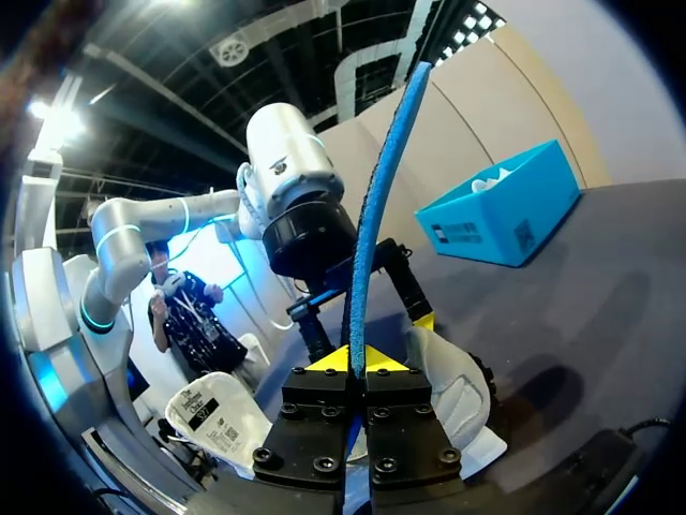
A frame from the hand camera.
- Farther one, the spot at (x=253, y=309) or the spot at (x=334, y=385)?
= spot at (x=253, y=309)
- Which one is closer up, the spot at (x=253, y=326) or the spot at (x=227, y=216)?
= spot at (x=227, y=216)
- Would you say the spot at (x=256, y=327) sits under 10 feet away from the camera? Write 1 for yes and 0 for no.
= 1
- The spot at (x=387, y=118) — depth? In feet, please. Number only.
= 5.7
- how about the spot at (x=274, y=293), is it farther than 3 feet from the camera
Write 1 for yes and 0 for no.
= 1
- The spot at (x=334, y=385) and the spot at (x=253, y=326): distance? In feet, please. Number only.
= 6.2
